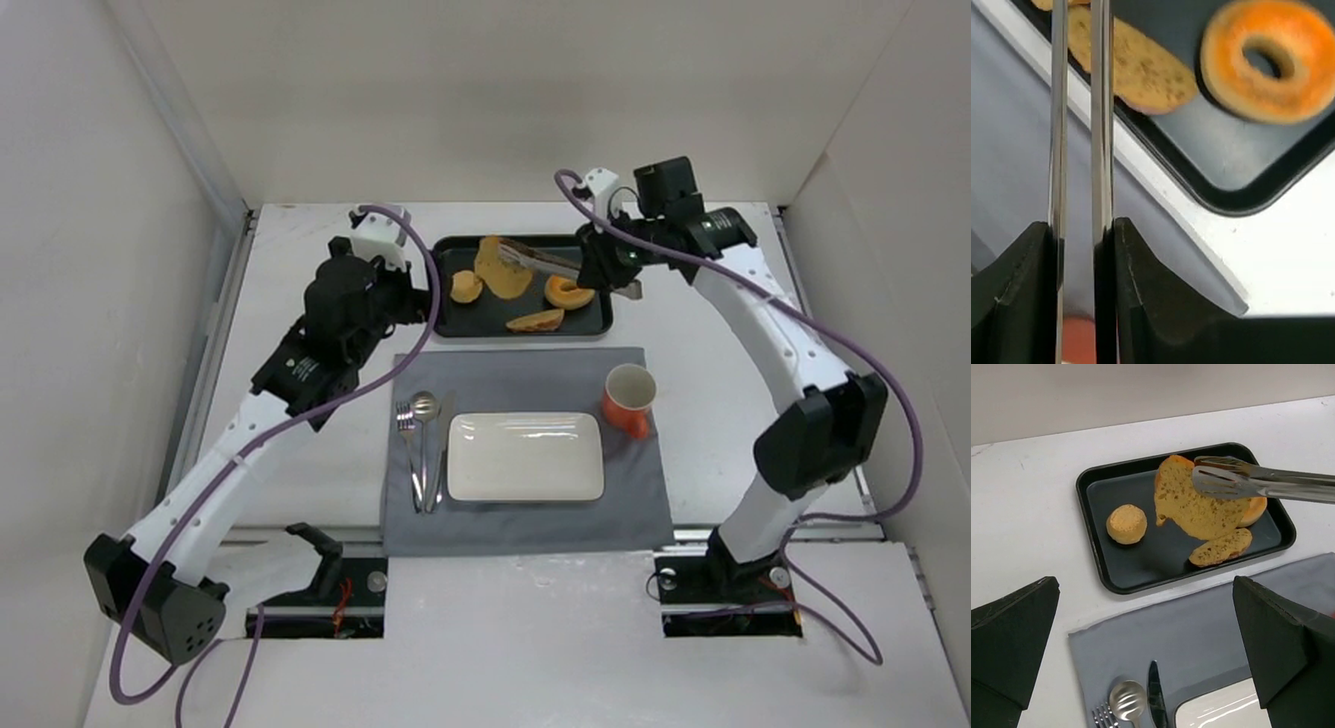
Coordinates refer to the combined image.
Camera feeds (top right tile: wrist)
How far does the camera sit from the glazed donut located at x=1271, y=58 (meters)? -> 0.344
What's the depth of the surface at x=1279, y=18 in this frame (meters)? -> 0.324
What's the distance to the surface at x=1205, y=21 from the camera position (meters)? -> 0.360
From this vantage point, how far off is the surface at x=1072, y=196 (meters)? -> 0.362
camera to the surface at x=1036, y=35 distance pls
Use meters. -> 0.359
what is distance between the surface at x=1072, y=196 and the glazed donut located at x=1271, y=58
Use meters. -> 0.174
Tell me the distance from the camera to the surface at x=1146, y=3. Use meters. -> 0.357
